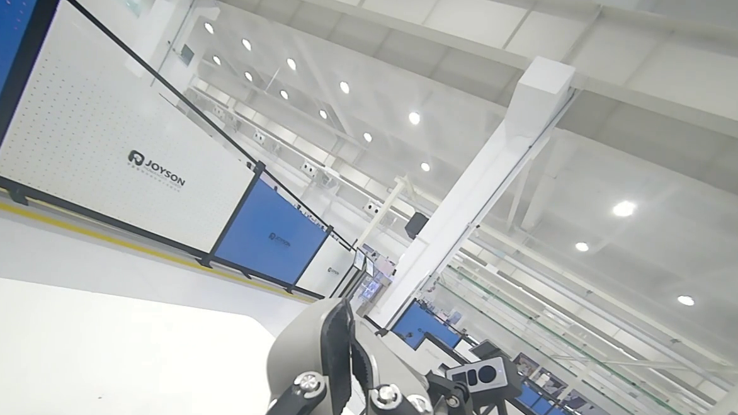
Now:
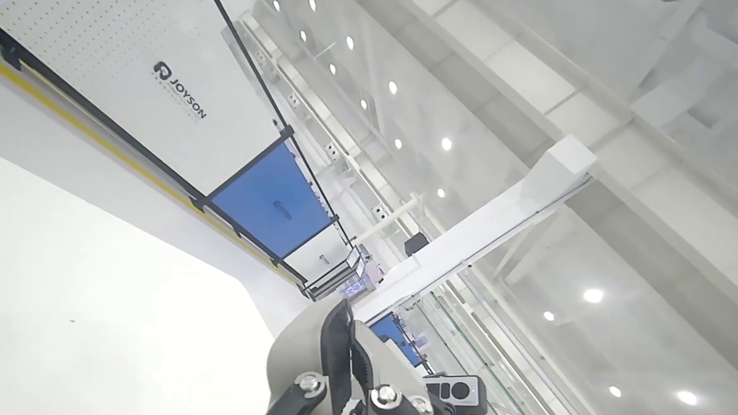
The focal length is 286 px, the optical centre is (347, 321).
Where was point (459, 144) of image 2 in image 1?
[427, 113]
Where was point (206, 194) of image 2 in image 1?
[208, 250]
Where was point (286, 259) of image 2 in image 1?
[298, 283]
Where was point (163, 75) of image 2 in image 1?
[138, 162]
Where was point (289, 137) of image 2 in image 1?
[263, 172]
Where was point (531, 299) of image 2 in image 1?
[557, 236]
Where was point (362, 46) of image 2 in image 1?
[304, 62]
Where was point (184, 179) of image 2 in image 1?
[185, 244]
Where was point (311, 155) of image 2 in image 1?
[290, 180]
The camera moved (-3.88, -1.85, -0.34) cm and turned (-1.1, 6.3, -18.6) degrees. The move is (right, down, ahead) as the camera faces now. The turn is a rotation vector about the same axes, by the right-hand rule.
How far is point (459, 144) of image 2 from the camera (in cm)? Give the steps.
In image 1: (427, 113)
Lens distortion: small
Without the rotation = (427, 113) rotated by (1.1, -6.3, 18.6) degrees = (456, 143)
Shift in x = 456 - 459 = -3 px, too small to triangulate
Estimated depth ≈ 364.0 cm
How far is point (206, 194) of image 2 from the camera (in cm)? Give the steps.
In image 1: (208, 250)
Lens distortion: small
Without the rotation = (208, 250) rotated by (1.1, -6.3, 18.6) degrees = (200, 191)
Shift in x = 200 - 206 = -6 px, too small to triangulate
Estimated depth ≈ 245.1 cm
